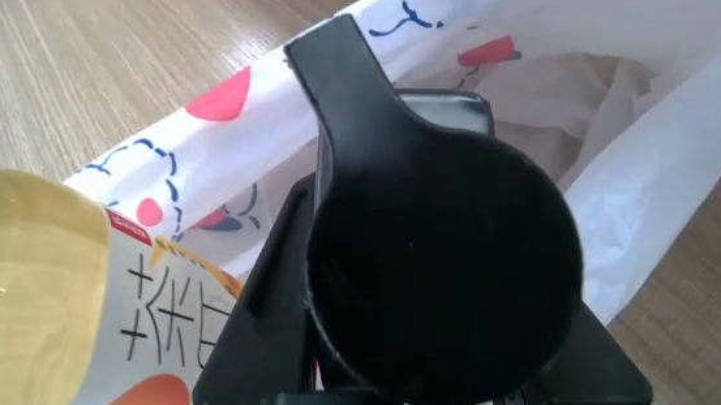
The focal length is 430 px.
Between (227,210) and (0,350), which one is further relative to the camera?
(227,210)

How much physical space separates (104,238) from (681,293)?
0.205 m

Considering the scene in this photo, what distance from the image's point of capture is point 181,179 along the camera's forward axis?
17.2 cm

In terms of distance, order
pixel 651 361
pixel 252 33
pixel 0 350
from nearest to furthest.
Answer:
pixel 0 350 → pixel 651 361 → pixel 252 33

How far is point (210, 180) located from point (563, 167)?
16.1 cm

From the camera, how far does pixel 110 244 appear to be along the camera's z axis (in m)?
0.097

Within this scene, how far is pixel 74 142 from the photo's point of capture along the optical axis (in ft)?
0.930

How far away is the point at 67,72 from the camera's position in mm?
320

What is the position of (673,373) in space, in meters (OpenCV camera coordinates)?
(0.118, 0.065, 0.160)

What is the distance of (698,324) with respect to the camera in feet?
0.543

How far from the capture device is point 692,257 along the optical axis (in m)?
0.177

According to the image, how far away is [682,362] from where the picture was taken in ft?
0.529

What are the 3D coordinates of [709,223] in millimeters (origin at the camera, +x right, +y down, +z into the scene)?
(148, 9, 182)

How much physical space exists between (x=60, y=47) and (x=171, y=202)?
26.3 centimetres

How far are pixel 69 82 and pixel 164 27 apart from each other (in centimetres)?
8.3

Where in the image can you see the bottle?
(13,276)

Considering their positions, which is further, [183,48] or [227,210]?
[183,48]

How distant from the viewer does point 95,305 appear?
90 millimetres
